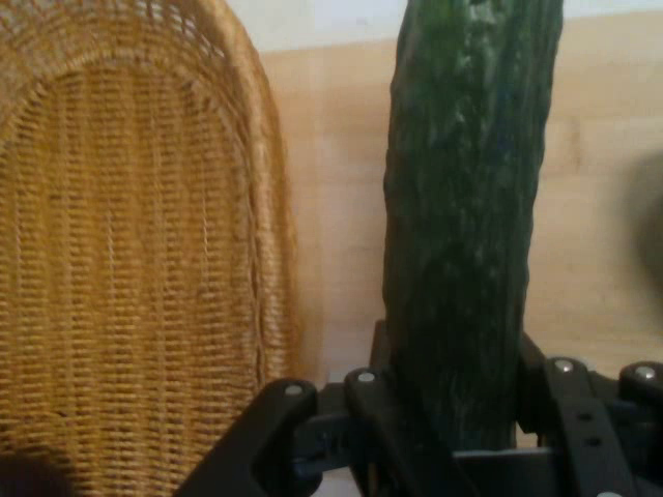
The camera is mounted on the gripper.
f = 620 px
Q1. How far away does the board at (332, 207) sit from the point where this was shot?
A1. 30.5 centimeters.

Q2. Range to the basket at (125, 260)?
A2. 33.1 centimeters.

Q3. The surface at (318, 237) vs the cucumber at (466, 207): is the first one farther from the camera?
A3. Yep.

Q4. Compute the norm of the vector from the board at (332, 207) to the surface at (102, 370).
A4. 14.9 centimeters.

